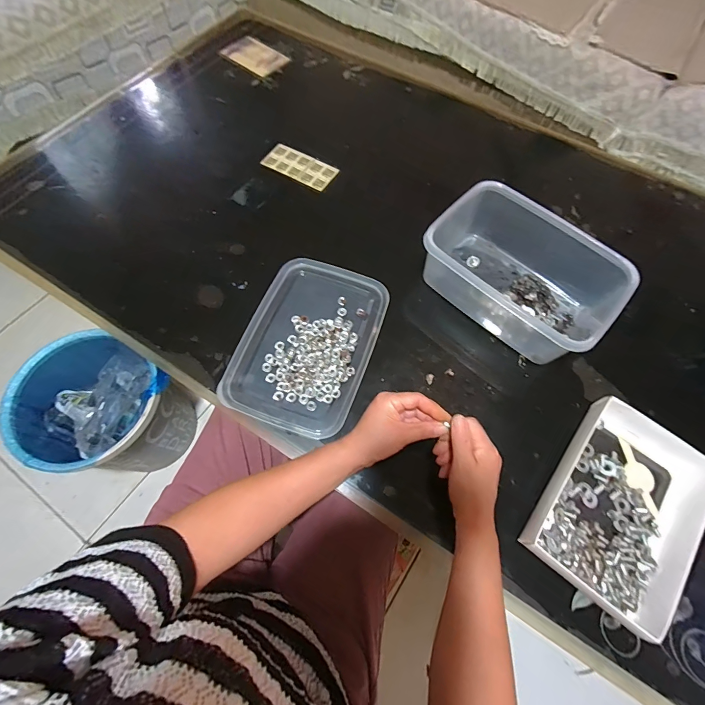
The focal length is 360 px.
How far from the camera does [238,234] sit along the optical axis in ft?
1.863

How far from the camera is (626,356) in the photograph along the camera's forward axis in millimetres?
697

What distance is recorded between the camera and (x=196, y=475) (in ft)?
1.593

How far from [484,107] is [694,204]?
0.783 m

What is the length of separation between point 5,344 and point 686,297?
1493mm

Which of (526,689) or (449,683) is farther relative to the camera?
(526,689)

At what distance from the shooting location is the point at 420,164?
143.0 cm

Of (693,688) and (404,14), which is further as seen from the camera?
(404,14)

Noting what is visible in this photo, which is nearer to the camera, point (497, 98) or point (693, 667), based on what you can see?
point (693, 667)

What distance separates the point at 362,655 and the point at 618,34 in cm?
138.6

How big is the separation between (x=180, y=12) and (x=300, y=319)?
131.8 centimetres

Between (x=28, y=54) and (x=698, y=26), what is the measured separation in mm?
1719

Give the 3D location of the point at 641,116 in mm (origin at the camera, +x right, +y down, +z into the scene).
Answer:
(726, -594, 907)

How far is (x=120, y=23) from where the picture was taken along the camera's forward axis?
3.348ft

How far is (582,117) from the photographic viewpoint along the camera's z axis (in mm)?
969

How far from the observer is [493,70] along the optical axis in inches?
40.43

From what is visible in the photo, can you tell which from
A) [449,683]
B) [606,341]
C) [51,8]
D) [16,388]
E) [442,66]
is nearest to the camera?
[449,683]

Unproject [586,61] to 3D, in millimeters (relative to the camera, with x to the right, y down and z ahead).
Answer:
(580, -724, 895)

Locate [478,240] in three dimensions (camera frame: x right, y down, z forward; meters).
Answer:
(0.200, -0.178, 0.572)

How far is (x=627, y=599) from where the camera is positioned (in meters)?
0.379

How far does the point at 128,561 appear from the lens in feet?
0.888

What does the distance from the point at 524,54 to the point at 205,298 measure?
106.3cm

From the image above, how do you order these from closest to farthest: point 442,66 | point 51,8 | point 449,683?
point 449,683 < point 51,8 < point 442,66
